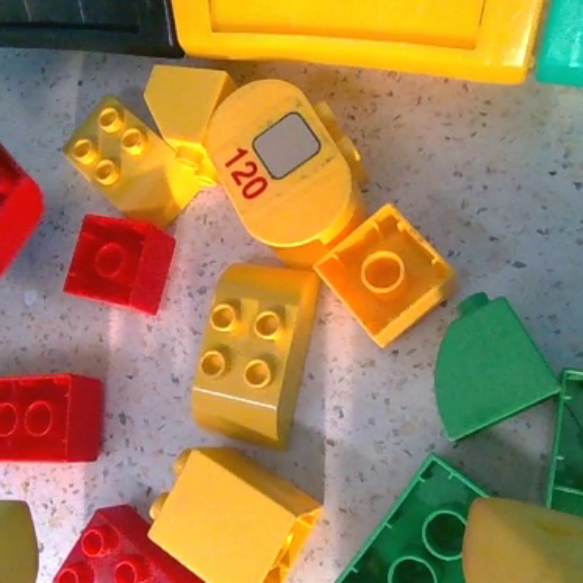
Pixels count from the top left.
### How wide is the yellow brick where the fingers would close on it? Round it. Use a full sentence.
For the yellow brick, the width is 0.04 m.

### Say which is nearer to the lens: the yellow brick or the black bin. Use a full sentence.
Between the yellow brick and the black bin, the one that comes first in depth is the yellow brick.

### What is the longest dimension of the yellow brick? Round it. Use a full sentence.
The span of the yellow brick along its longest direction is 0.06 m.

